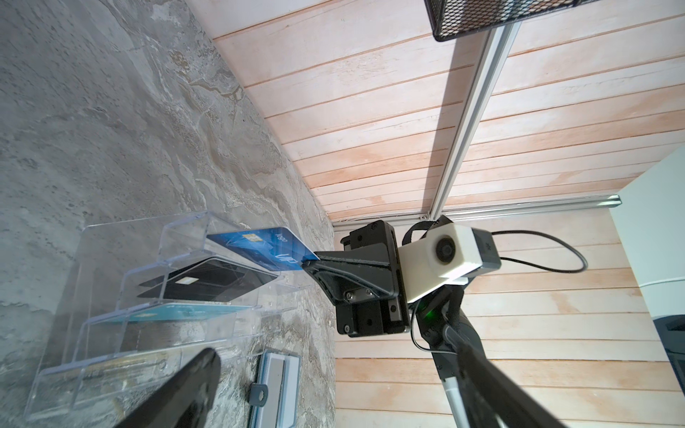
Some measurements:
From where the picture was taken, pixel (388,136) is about 54.9 centimetres away.
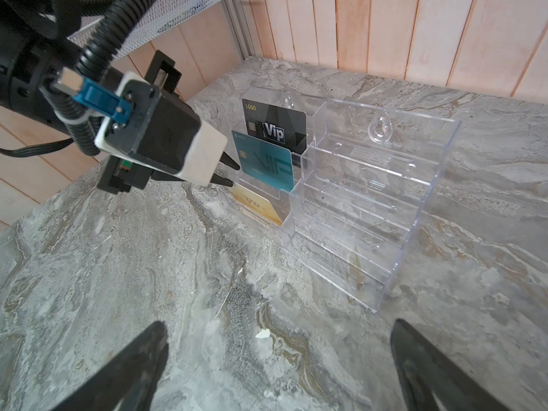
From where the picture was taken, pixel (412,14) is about 32.4 centimetres away.
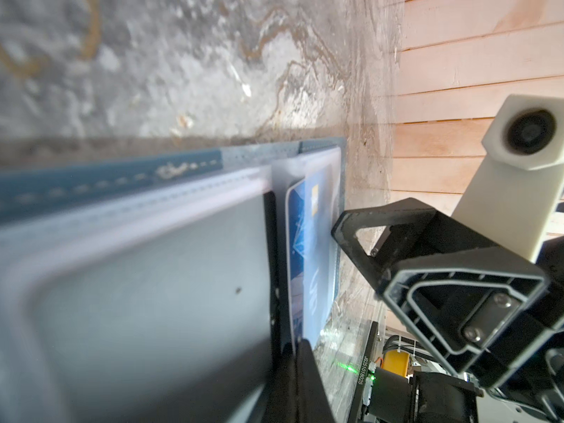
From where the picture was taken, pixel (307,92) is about 10.8 centimetres away.
